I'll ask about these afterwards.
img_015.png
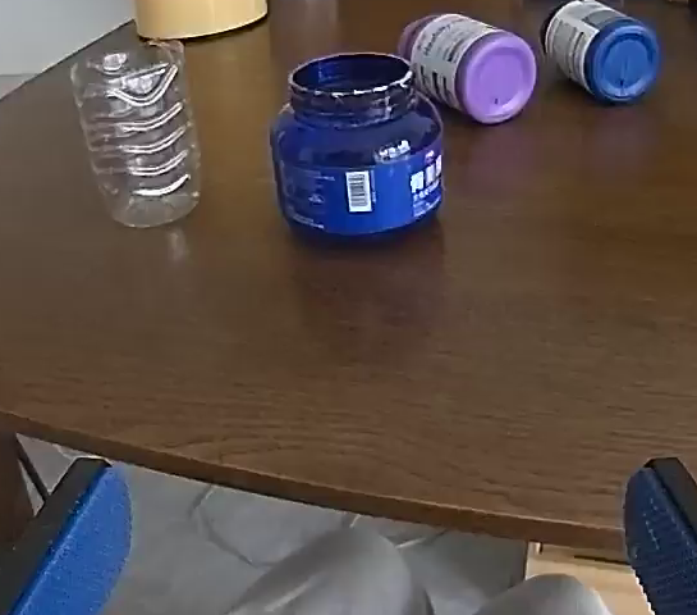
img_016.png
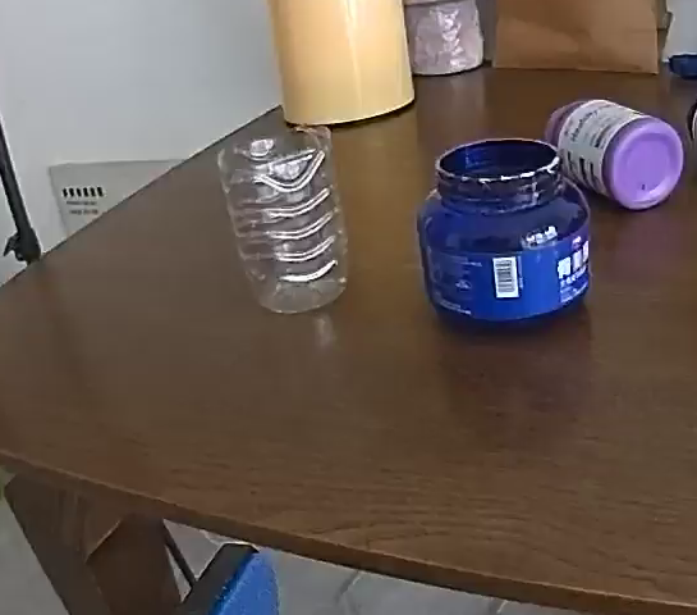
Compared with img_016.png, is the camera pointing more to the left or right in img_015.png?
right
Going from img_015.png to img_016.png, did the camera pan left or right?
left
